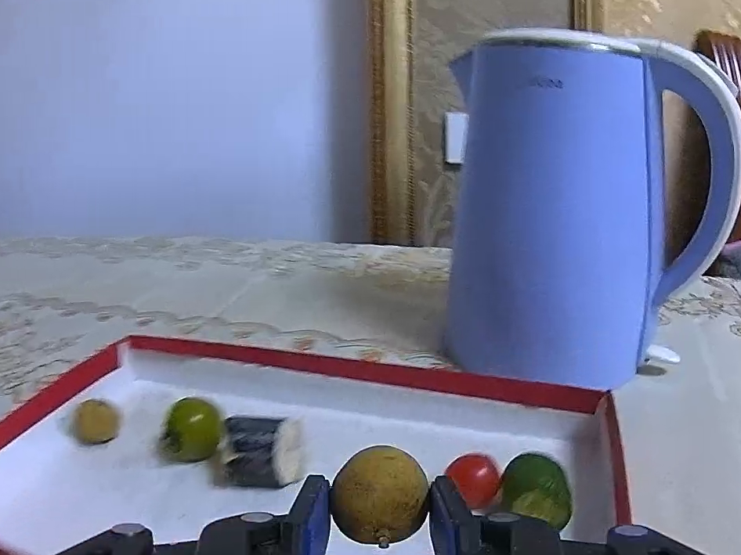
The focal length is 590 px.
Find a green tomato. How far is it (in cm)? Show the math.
Pixel: (195, 423)
Edges: (186, 461), (199, 398)
Size in the image = √((199 - 186)² + (461 - 398)²) = 64 px
True size ≈ 3.5 cm
Depth = focal length × true size / size in the image = 590 × 3.5 / 64 = 32.3 cm
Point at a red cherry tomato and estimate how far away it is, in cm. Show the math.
Pixel: (478, 477)
Edges: (462, 455), (493, 501)
Size in the image = √((493 - 462)² + (501 - 455)²) = 55 px
True size ≈ 2.6 cm
Depth = focal length × true size / size in the image = 590 × 2.6 / 55 = 27.9 cm
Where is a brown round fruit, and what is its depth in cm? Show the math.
Pixel: (382, 484)
Edges: (368, 543), (390, 446)
Size in the image = √((390 - 368)² + (543 - 446)²) = 99 px
True size ≈ 2.4 cm
Depth = focal length × true size / size in the image = 590 × 2.4 / 99 = 14.3 cm
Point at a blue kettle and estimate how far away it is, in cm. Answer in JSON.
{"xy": [561, 279], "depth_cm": 34.9}
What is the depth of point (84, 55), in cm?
96.3
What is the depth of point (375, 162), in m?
0.97
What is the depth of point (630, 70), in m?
0.30
